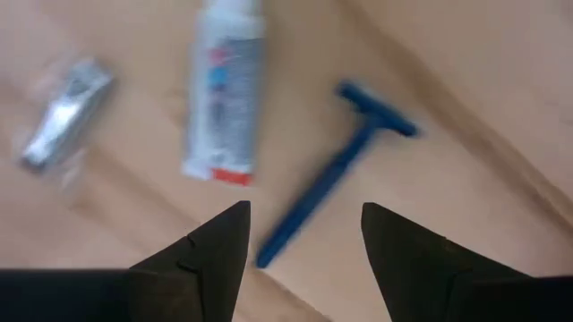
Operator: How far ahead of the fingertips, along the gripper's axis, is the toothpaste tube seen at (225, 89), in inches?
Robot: 1.1
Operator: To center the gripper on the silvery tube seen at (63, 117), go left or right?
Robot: left
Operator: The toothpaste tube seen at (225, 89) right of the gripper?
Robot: no
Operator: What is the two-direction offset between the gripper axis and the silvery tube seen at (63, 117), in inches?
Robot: left by 4.7; up by 1.0
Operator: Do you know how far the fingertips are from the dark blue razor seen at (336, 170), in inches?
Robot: 1.3
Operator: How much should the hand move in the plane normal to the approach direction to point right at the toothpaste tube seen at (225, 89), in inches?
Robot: left by 1.4; up by 1.6
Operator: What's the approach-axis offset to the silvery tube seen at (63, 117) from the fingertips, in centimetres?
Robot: 4.4
